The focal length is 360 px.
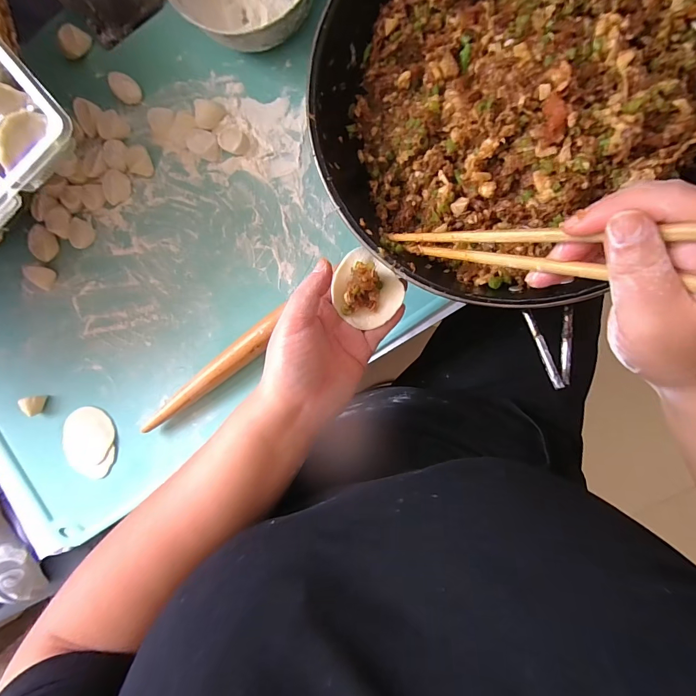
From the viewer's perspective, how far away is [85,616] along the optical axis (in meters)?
0.23

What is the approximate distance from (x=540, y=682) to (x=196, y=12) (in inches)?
20.69

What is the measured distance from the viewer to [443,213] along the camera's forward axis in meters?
0.30

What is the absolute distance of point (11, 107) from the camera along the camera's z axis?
0.26m

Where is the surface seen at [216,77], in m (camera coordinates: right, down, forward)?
(-0.136, -0.281, 0.377)

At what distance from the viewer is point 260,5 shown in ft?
1.17

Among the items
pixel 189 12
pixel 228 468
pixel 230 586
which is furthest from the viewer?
pixel 189 12

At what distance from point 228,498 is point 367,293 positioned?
0.18 meters

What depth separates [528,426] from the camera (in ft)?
1.09

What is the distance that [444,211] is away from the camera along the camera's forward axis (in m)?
0.30

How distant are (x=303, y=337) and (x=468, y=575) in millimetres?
158

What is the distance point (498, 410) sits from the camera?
13.91 inches

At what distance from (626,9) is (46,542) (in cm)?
73.6

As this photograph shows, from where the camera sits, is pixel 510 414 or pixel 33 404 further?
pixel 33 404

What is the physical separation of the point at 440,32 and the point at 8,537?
84.8 cm

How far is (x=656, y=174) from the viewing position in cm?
24.6

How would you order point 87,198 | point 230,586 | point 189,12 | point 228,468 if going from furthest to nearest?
point 87,198 > point 189,12 > point 228,468 > point 230,586

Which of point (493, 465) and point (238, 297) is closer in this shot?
point (493, 465)

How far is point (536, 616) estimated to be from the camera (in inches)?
5.72

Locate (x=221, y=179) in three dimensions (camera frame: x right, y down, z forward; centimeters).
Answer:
(-13.2, -17.7, 38.3)

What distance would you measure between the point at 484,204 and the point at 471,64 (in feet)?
0.34

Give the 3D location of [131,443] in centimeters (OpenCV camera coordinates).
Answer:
(-24.3, 10.7, 41.4)

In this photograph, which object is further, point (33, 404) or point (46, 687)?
point (33, 404)
